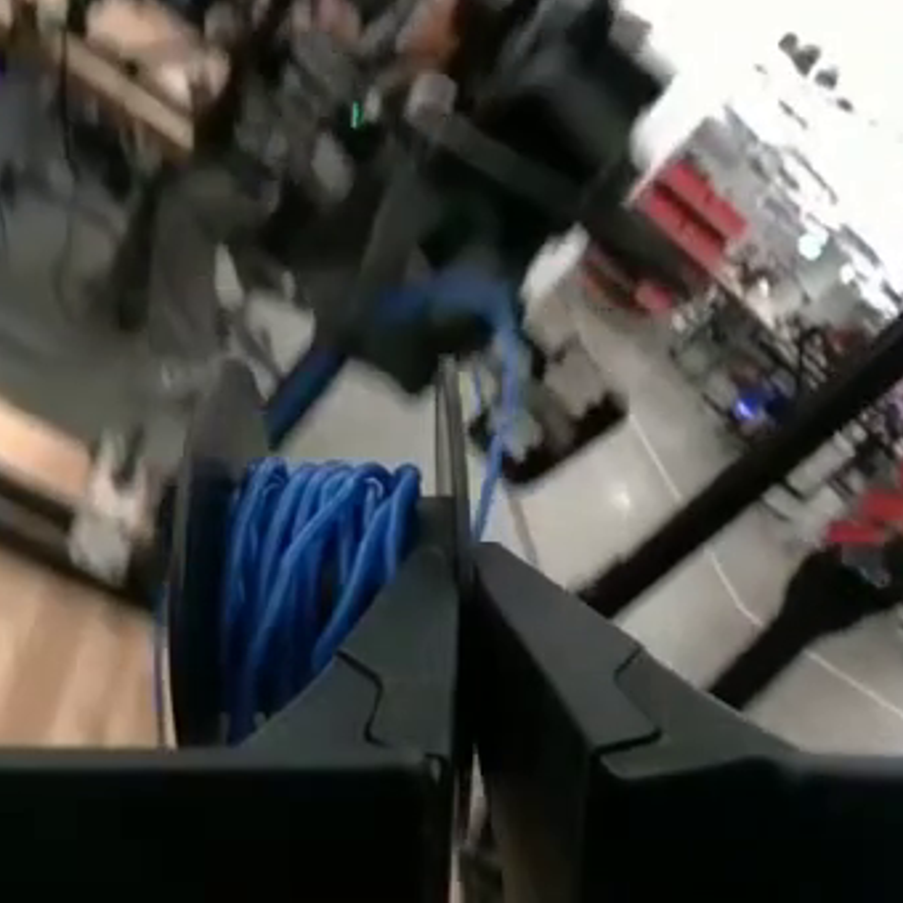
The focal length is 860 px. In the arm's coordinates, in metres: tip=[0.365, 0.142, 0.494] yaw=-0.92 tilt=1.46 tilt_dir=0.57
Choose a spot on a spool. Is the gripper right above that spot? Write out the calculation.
Spool: pixel (296, 585)
Spot straight below the gripper: below the picture
Gap right in the picture ≈ -0.016 m
Gap up in the picture ≈ 0.001 m
Picture right, in the arm's axes = (cos(yaw), sin(yaw)) = (cos(-0.92), sin(-0.92)) = (0.606, -0.796)
Picture up, in the arm's axes = (-sin(yaw), cos(yaw)) = (0.796, 0.606)
Move = gap right × picture right + gap up × picture up = -0.016 × (0.606, -0.796) + 0.001 × (0.796, 0.606) = (-0.009, 0.013) m
Target = tip + move = (0.365, 0.142) + (-0.009, 0.013) = (0.356, 0.155) m
Distance to move = √((-0.009)² + 0.013²) = 0.016 m
Lined up (within 0.02 m)? 0.016 < 0.02, so yes
